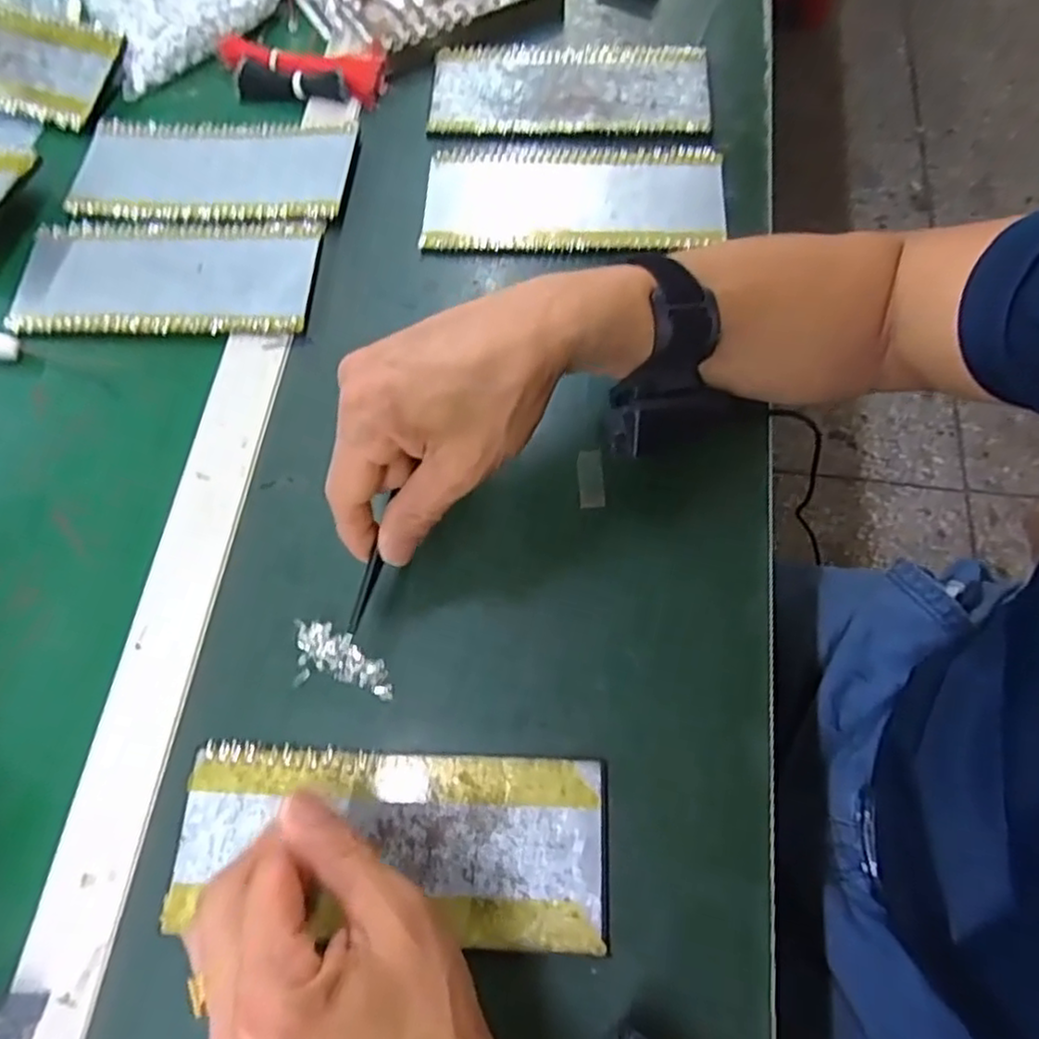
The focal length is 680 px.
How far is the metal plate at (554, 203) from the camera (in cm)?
46.5
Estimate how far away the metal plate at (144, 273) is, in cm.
45.6
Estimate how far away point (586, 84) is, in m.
0.497
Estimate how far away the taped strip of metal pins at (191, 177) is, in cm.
49.2
